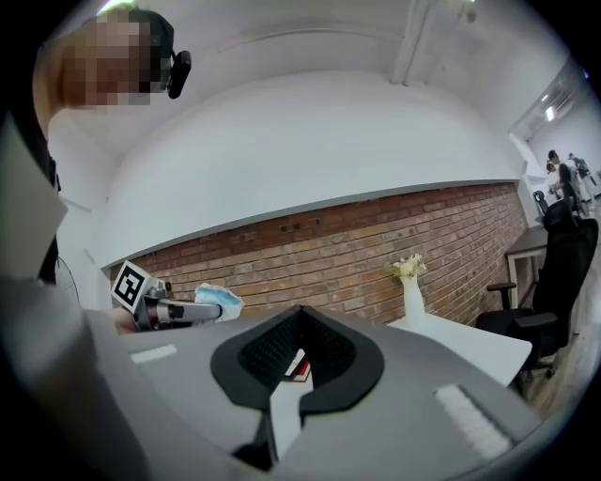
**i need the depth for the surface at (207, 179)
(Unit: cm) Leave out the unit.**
73.6

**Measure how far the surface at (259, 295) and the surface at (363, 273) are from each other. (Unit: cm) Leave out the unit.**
56.5

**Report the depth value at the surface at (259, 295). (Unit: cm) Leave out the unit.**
71.2

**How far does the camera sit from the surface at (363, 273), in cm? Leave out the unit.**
69.6

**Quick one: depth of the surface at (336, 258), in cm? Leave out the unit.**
72.6

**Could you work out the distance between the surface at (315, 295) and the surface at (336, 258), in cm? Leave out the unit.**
21.8

